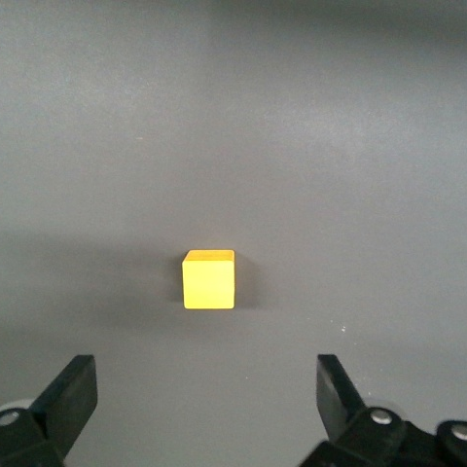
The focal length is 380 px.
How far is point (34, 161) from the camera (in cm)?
40.8
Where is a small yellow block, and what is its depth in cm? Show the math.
Pixel: (206, 268)
Edge pixels: (208, 250), (208, 308)
Span in pixels = 308 − 250 = 58 px
Physical span ≈ 6.1 cm
Distance from the camera = focal length × physical span ÷ span in pixels = 380 × 6.1 ÷ 58 = 40.0 cm
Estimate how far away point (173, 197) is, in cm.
41.0
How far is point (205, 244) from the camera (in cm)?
41.8
